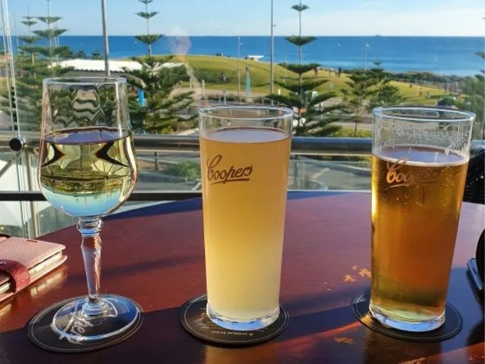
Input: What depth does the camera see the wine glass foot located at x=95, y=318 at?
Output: 24.5 inches.
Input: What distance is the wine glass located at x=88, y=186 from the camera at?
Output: 23.7 inches.
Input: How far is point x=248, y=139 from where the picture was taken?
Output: 23.1 inches.
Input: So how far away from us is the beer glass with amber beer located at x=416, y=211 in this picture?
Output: 23.5 inches.
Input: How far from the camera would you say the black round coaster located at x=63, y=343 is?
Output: 23.1 inches.
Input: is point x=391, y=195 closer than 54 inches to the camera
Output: Yes.
